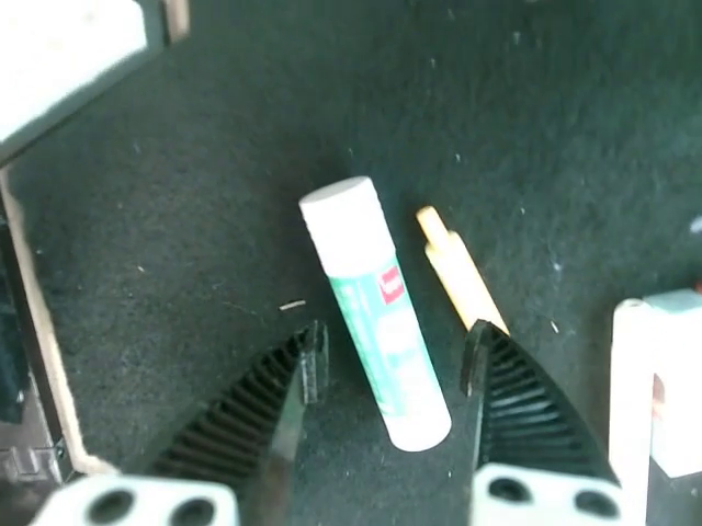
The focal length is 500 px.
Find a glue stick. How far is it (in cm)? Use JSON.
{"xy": [342, 214], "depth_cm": 13.1}
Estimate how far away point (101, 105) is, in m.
0.139
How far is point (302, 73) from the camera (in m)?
0.141
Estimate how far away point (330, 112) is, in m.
0.145
